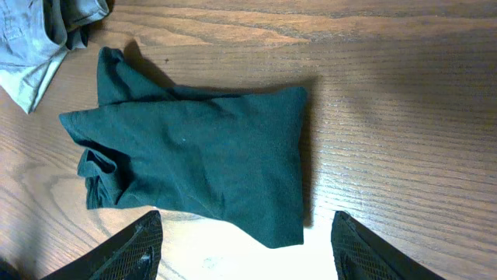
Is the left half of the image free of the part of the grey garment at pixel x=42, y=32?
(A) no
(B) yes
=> (A)
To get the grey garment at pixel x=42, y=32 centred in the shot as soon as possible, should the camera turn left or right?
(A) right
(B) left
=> (B)
